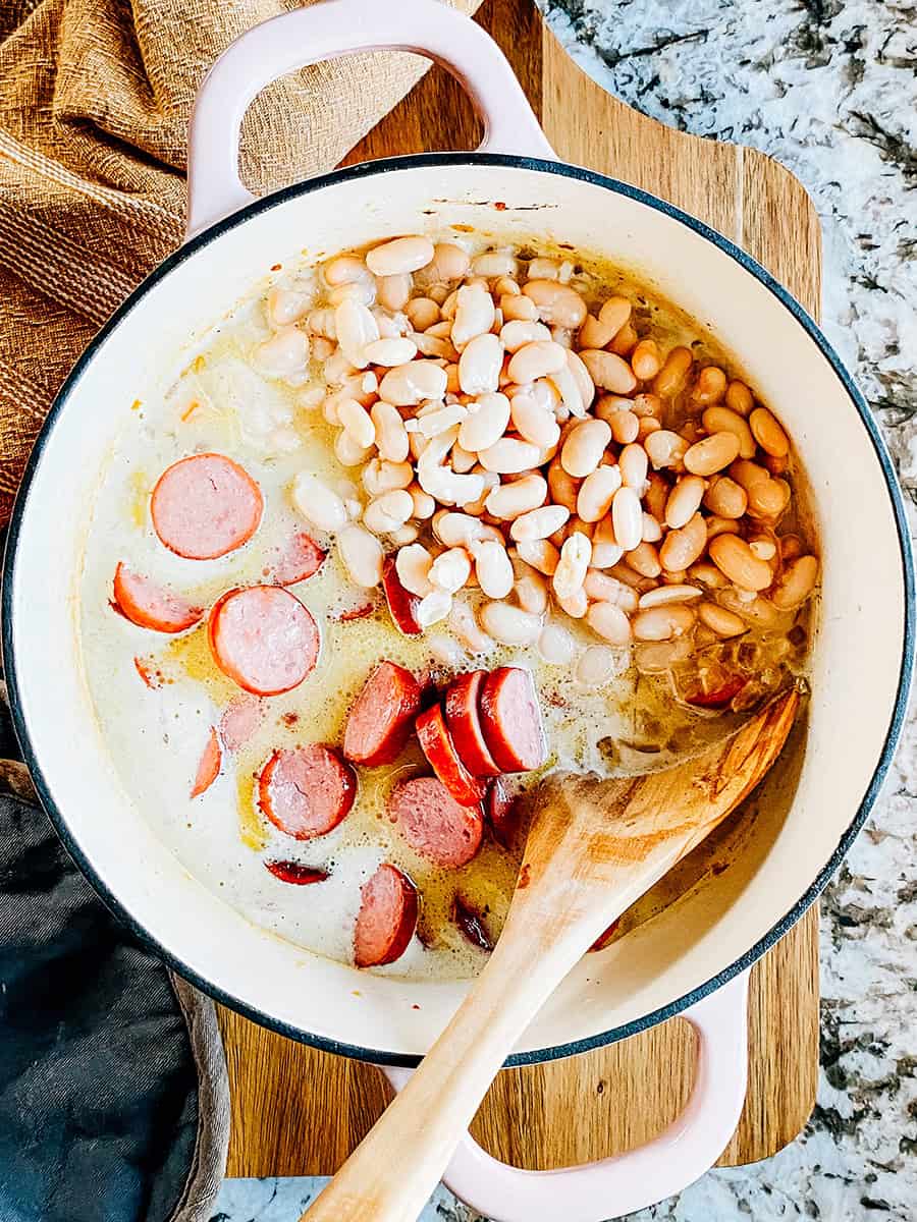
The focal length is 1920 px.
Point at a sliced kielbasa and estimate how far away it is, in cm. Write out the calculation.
Position in the image: (263, 640)
Opposite edges: (221, 598), (304, 678)
Size in pixels = sqrt((304 - 221)**2 + (678 - 598)**2) = 115 px
Actual size ~ 3.5 cm
Depth = focal length * actual size / size in pixels = 1920 * 3.5 / 115 = 58.4 cm
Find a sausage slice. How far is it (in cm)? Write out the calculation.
Position in the image: (206, 506)
Opposite edges: (153, 518), (261, 494)
Size in pixels = sqrt((261 - 153)**2 + (518 - 494)**2) = 111 px
Actual size ~ 3.4 cm
Depth = focal length * actual size / size in pixels = 1920 * 3.4 / 111 = 58.8 cm
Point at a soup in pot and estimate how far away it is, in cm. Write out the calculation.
Position in the image: (429, 578)
Opposite edges: (154, 823), (710, 340)
Size in pixels = sqrt((710 - 154)**2 + (823 - 340)**2) = 736 px
Actual size ~ 22.6 cm
Depth = focal length * actual size / size in pixels = 1920 * 22.6 / 736 = 59.0 cm
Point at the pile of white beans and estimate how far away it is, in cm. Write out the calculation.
Position in the image: (536, 452)
Opposite edges: (267, 306), (805, 599)
Size in pixels = sqrt((805 - 267)**2 + (599 - 306)**2) = 613 px
Actual size ~ 18.5 cm
Depth = focal length * actual size / size in pixels = 1920 * 18.5 / 613 = 57.9 cm
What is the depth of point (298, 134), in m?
0.575
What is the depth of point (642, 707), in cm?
59.7
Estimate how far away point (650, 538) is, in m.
0.581
